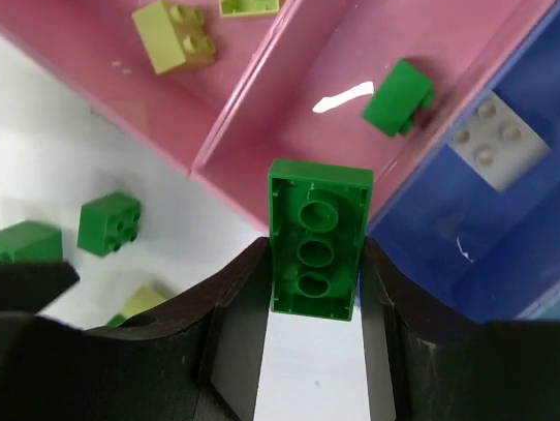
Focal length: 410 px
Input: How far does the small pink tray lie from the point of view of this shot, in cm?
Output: Around 20.9 centimetres.
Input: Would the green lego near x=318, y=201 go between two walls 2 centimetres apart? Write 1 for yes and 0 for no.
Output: 0
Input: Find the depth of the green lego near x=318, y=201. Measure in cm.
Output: Around 12.6 centimetres.
